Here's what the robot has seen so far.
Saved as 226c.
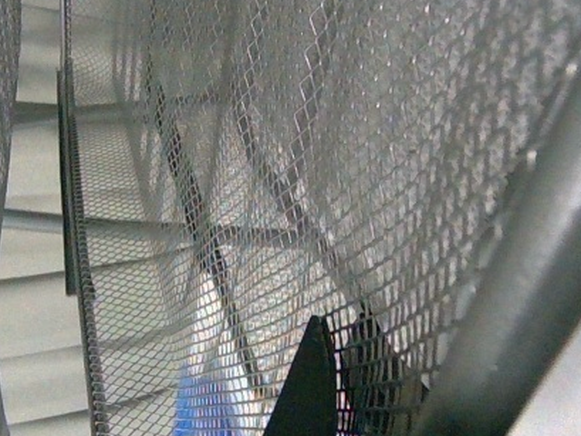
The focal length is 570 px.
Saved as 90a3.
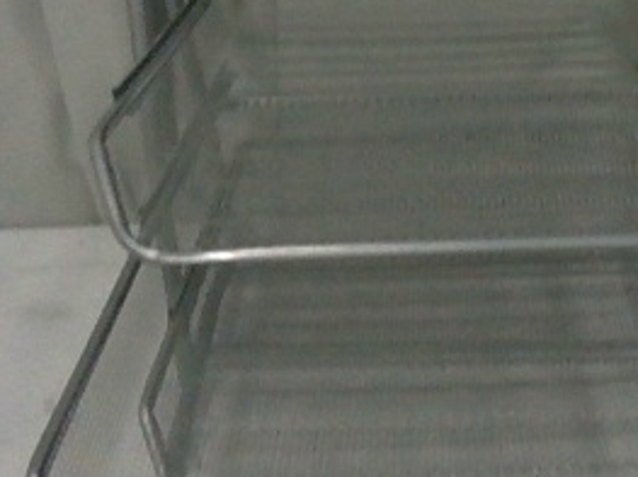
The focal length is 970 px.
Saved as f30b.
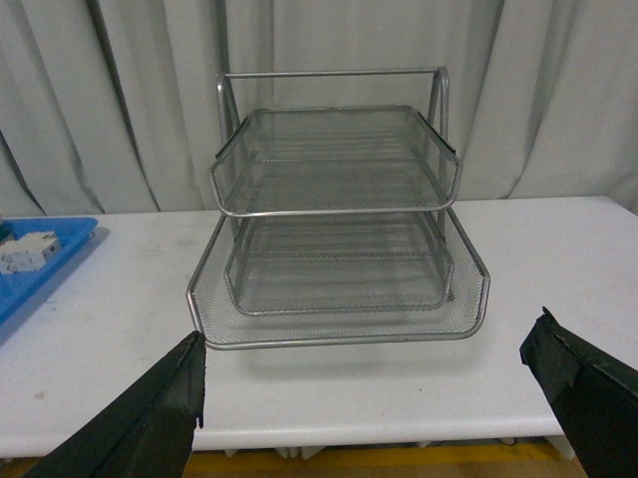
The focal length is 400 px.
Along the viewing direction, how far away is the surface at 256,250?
The camera's distance to the surface at 256,250 comes out to 64.4 centimeters.
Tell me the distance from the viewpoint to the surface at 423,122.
From the viewpoint of this photo, the surface at 423,122 is 54.4 centimeters away.
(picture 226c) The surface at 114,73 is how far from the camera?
The camera sees the surface at 114,73 at a depth of 37.1 centimeters.
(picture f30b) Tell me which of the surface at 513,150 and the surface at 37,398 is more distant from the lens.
Between the surface at 513,150 and the surface at 37,398, the object deeper in the scene is the surface at 513,150.
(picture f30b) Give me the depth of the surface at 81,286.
The camera is separated from the surface at 81,286 by 57.9 centimeters.
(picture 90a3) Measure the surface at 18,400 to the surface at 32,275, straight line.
The surface at 18,400 and the surface at 32,275 sit about 14.9 centimeters from each other.
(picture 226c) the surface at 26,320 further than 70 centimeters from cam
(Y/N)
N
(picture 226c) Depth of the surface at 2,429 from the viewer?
The camera sees the surface at 2,429 at a depth of 17.1 centimeters.
